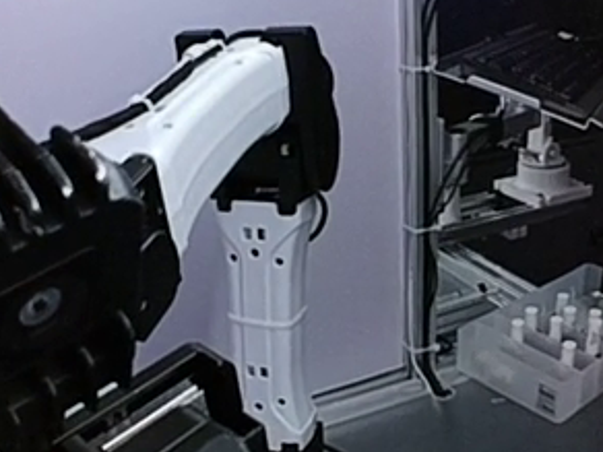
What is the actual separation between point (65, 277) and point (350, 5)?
65.3cm

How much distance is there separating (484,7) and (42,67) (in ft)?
1.51

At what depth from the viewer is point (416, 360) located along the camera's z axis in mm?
853

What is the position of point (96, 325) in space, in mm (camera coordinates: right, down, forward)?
(-32, 16, 106)

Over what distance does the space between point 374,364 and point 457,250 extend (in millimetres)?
433

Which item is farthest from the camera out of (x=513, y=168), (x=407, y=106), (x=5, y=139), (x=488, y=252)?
(x=513, y=168)

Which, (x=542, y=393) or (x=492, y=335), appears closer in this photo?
(x=542, y=393)

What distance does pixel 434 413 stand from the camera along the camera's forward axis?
0.79 m

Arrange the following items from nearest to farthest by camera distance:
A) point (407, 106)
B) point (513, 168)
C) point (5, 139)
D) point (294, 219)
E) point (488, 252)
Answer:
point (5, 139)
point (294, 219)
point (407, 106)
point (488, 252)
point (513, 168)

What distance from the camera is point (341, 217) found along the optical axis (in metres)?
0.77

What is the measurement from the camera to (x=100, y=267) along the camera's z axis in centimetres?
9.7

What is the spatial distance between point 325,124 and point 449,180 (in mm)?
356

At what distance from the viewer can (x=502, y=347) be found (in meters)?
0.81

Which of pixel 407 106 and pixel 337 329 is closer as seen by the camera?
pixel 407 106

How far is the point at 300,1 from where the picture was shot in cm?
67.8

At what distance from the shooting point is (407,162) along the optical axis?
2.526ft

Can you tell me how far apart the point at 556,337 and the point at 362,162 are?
32.5 cm

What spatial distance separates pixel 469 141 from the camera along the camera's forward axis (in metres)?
0.79

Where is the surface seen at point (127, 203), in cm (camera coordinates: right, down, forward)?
(-2.4, -0.3, 9.3)

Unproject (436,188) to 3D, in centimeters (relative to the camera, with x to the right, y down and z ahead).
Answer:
(15.2, -4.1, 78.1)

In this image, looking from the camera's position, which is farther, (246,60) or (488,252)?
(488,252)

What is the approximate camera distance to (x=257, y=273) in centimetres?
49.0

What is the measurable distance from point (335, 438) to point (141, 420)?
2.117 ft
